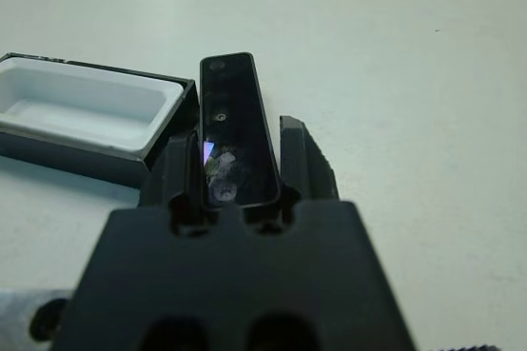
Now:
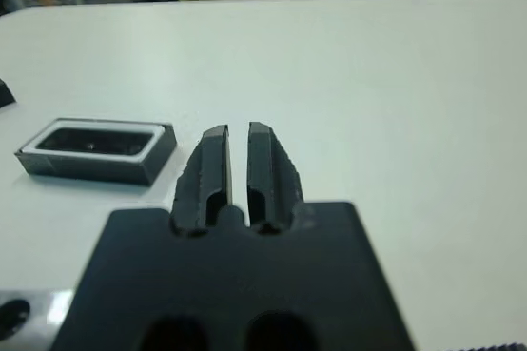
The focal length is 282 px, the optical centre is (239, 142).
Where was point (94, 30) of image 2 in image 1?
out of view
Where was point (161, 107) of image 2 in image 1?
[172, 45]
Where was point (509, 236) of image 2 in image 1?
out of view
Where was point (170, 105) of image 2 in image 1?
[187, 41]
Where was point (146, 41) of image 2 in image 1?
out of view
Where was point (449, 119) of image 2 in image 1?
out of view
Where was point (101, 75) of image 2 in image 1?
out of view
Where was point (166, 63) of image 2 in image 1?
out of view
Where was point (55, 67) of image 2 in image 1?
out of view
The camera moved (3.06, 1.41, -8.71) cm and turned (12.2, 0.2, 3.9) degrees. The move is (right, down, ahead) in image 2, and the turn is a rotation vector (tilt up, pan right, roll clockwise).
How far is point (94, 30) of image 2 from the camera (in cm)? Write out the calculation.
Match in image 1: out of view, so can't triangulate
Depth: about 53.9 cm
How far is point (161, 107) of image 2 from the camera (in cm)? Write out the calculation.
Match in image 1: (172, 45)
Lens distortion: small
With the camera's turn undone = (172, 45) rotated by (-12.2, -0.2, -3.9) degrees = (170, 113)
Shift in x = 170 - 161 = 9 px, too small to triangulate
Depth: about 28.4 cm
